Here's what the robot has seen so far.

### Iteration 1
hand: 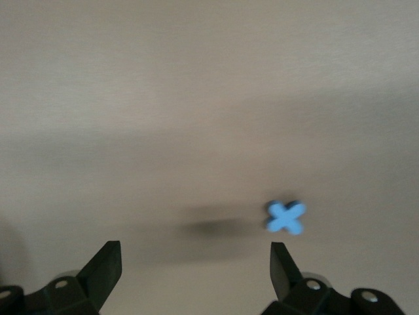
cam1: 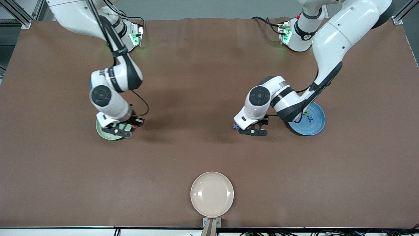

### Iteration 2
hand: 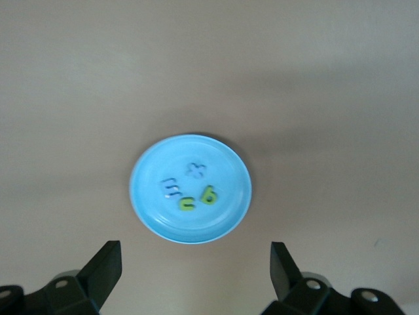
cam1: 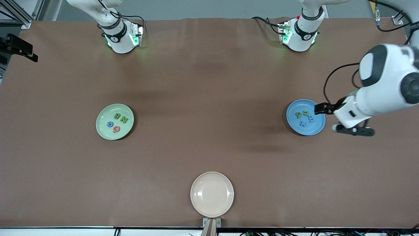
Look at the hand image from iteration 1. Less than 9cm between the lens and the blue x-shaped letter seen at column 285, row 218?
no
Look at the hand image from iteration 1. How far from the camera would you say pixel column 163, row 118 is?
Seen from the camera, pixel column 163, row 118 lies at a depth of 18cm.
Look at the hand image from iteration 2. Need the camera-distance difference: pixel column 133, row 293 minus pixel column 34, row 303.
Behind pixel column 34, row 303, at a greater camera distance, sits pixel column 133, row 293, by 42cm.
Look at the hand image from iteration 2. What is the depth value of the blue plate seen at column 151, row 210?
The estimated depth of the blue plate seen at column 151, row 210 from the camera is 45cm.
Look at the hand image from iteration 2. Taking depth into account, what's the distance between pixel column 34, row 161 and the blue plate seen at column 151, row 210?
As the crow flies, pixel column 34, row 161 to the blue plate seen at column 151, row 210 is 21cm.
